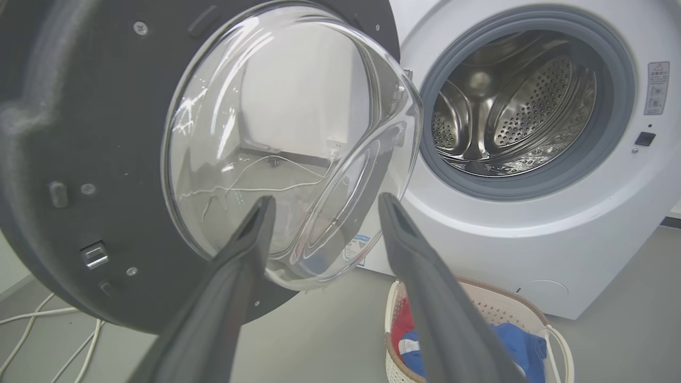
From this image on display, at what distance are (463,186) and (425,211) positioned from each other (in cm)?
9.5

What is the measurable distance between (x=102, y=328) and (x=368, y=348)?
630 millimetres

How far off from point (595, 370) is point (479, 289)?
32.7 centimetres

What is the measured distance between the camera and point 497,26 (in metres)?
0.400

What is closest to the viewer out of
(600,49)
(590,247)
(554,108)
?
(600,49)

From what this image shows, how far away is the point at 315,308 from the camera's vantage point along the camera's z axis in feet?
2.149

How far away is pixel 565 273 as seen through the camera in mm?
552

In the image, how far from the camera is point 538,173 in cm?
50.6

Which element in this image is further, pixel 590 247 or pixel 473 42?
pixel 590 247

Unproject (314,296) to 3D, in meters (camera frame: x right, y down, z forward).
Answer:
(-0.064, 0.293, 0.674)

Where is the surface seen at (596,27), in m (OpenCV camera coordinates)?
(0.377, -0.230, 0.356)

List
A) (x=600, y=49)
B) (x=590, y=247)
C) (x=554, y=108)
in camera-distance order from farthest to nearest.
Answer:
(x=554, y=108)
(x=590, y=247)
(x=600, y=49)

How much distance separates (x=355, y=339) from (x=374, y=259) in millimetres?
192

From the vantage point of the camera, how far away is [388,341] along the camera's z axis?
0.439 meters

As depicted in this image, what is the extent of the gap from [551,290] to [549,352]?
190 millimetres

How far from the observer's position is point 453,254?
24.09 inches

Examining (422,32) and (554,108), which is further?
(554,108)

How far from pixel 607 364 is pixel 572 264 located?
261mm

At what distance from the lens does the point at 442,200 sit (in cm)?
57.0

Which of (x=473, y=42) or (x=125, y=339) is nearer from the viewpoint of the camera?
(x=473, y=42)

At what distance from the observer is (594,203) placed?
47.6cm

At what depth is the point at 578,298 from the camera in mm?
574

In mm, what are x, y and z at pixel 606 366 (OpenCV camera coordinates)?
(601, 412, 537)
